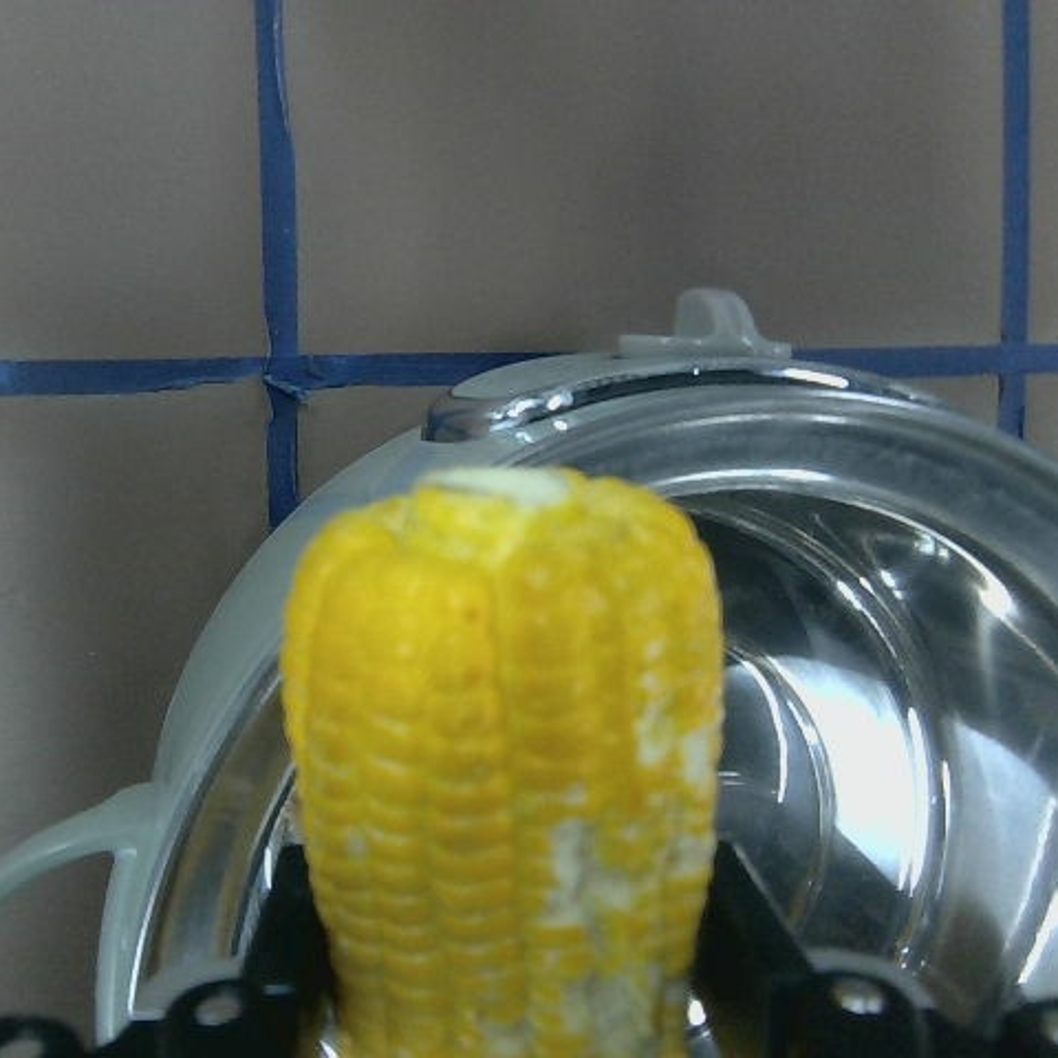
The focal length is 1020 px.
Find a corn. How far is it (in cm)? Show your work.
Position in the image: (503, 644)
Edges: (296, 763), (715, 763)
Size in pixels = 715 − 296 = 419 px
Physical size ≈ 5.4 cm
Depth = focal length × physical size ÷ size in pixels = 1020 × 5.4 ÷ 419 = 13.1 cm
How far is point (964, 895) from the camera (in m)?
0.269
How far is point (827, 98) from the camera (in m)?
0.319
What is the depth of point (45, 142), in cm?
28.3
